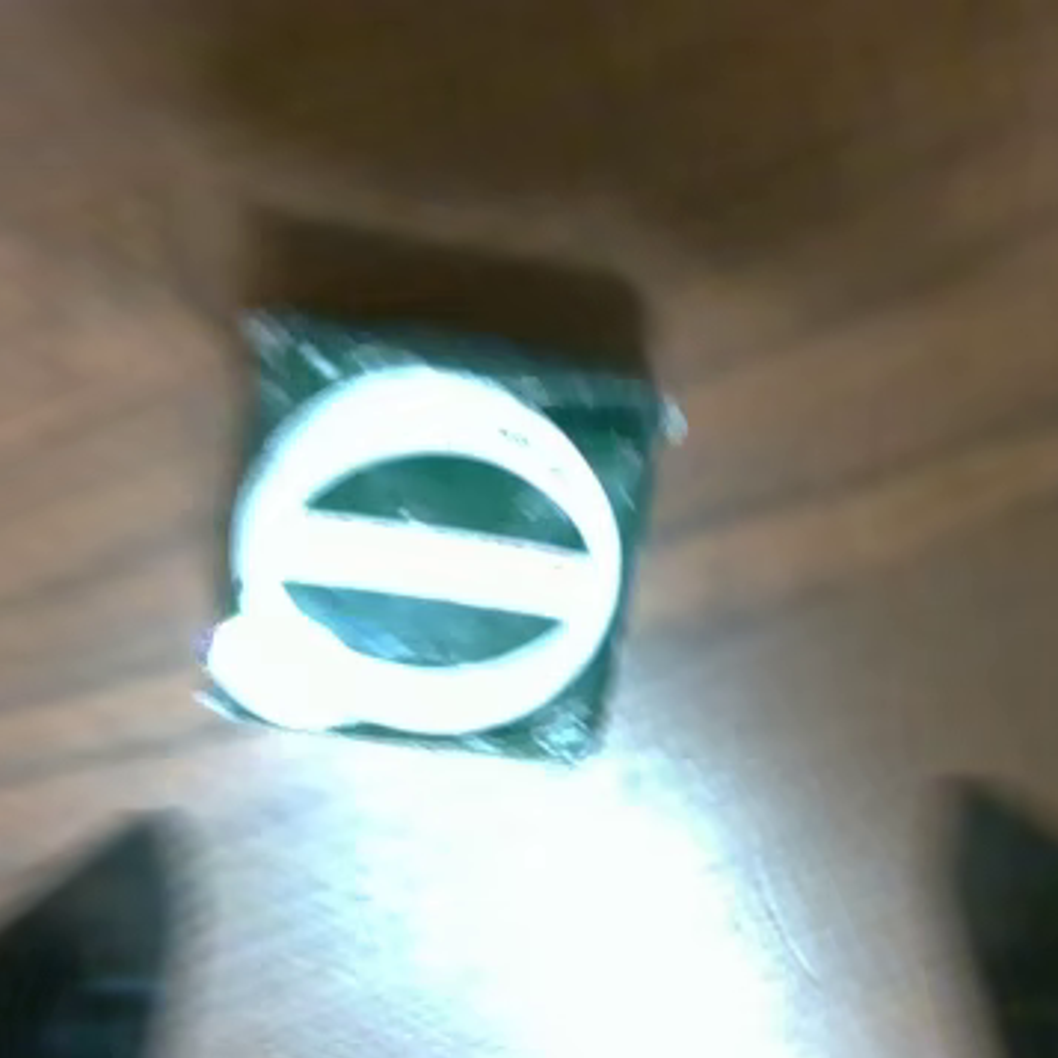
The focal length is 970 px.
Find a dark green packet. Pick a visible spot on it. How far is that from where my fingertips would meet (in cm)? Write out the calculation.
Where the fingertips would meet: at (534, 882), depth ≈ 9.5 cm
Dark green packet: at (443, 502), depth ≈ 13.7 cm
Ahead = object depth - fingertip depth = 13.7 - 9.5 = 4.2 cm
Right of the fingertips ≈ -1.3 cm
Down from the fingertips ≈ -3.9 cm
Straight-line distance = √(ahead² + right² + down²) = √(4.2² + (-1.3)² + (-3.9)²) = 5.9 cm
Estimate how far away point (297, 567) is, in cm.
13.7
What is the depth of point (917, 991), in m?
0.20
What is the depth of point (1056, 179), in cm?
16.1
